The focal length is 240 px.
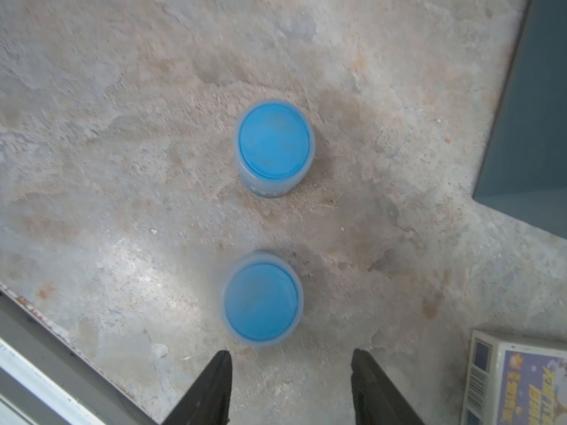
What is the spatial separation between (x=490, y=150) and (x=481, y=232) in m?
0.046

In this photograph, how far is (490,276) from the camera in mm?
139

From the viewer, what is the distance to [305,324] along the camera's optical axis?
12.7 cm

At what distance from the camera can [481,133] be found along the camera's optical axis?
0.480ft

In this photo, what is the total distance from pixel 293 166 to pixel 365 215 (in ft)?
0.194

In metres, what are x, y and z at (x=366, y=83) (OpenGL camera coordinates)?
(0.049, 0.070, -0.142)

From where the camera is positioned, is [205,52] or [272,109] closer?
[272,109]

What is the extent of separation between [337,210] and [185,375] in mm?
113

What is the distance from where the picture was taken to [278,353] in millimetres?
124

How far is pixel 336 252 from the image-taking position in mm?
132

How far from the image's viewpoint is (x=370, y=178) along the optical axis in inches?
5.41

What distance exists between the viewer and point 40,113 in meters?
0.124

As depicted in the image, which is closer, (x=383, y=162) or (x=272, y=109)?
(x=272, y=109)

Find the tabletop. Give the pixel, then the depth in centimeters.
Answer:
(90, 147), 12.5 centimeters

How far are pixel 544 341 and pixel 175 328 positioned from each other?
21.6 centimetres

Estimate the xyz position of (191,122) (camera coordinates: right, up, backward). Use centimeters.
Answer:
(-4.9, 4.4, -13.0)

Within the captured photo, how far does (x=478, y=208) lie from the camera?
142 mm
